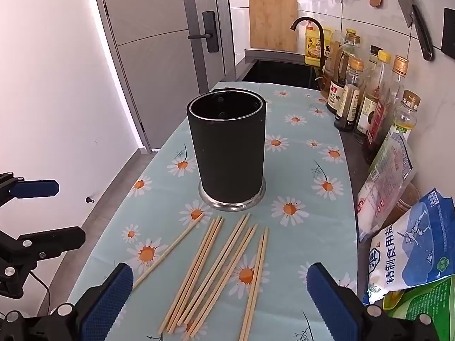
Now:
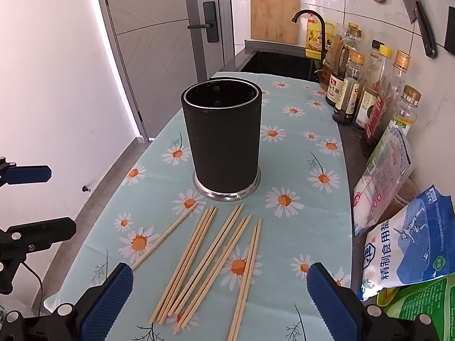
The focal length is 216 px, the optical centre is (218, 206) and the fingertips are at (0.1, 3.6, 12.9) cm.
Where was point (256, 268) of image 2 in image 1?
[263, 276]
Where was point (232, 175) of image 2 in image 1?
[237, 185]
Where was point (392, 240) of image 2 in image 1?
[397, 244]
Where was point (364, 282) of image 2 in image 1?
[370, 287]
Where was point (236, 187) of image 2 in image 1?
[242, 196]
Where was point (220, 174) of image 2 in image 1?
[226, 185]
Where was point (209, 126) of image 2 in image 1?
[214, 137]
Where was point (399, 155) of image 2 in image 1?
[401, 160]
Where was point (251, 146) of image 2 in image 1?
[256, 156]
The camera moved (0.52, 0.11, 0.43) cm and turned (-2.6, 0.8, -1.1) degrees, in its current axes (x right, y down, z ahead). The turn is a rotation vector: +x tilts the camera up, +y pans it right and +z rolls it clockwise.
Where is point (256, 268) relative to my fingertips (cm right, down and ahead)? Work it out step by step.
Same point in image 1: (263, 276)
Lens distortion: small
Without the rotation = (263, 276) rotated by (2.6, -0.8, 1.1) degrees = (258, 266)
Disparity in x = 258 − 256 = 2 px, too small to triangulate
Estimated depth ≈ 28.0 cm
Right of the camera ≈ 5.1 cm
Down from the camera ≈ 8.4 cm
Offset = (right, down, depth) − fingertips = (5.1, 8.4, 28.0) − (0.1, 3.6, 12.9) = (5.0, 4.8, 15.1) cm
Between the fingers? no
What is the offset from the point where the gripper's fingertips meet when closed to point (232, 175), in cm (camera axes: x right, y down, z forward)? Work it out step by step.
Same point in image 1: (237, 185)
Lens distortion: small
Without the rotation = (237, 185) rotated by (2.6, -0.8, 1.1) degrees = (235, 175)
Disparity in x = 235 − 232 = 3 px, too small to triangulate
Estimated depth ≈ 31.6 cm
Right of the camera = (x − centre x) × depth / focal length = (232 − 218) × 31.6 / 216 = 2.0 cm
Down from the camera = (y − centre y) × depth / focal length = (175 − 206) × 31.6 / 216 = -4.5 cm
Offset = (right, down, depth) − fingertips = (2.0, -4.5, 31.6) − (0.1, 3.6, 12.9) = (1.9, -8.1, 18.7) cm
Between the fingers? no
